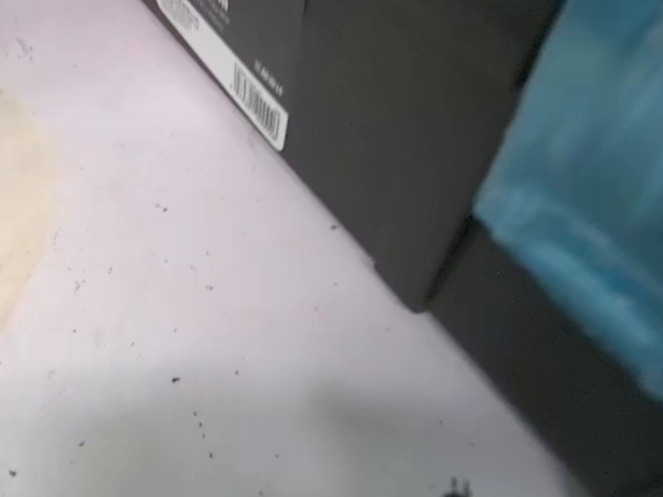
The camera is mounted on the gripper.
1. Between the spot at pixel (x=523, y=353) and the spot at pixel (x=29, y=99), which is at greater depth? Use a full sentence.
Of the spot at pixel (x=523, y=353) and the spot at pixel (x=29, y=99), the one farther from the camera is the spot at pixel (x=29, y=99).
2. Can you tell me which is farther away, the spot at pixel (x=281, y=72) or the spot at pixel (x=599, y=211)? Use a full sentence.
Of the pair the spot at pixel (x=281, y=72) and the spot at pixel (x=599, y=211), the one farther out is the spot at pixel (x=281, y=72).
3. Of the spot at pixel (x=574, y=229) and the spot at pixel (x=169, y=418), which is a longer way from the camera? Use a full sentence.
Of the spot at pixel (x=574, y=229) and the spot at pixel (x=169, y=418), the one farther from the camera is the spot at pixel (x=169, y=418).
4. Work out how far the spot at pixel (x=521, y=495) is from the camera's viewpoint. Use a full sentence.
Along the camera's viewing axis, the spot at pixel (x=521, y=495) is 6in out.
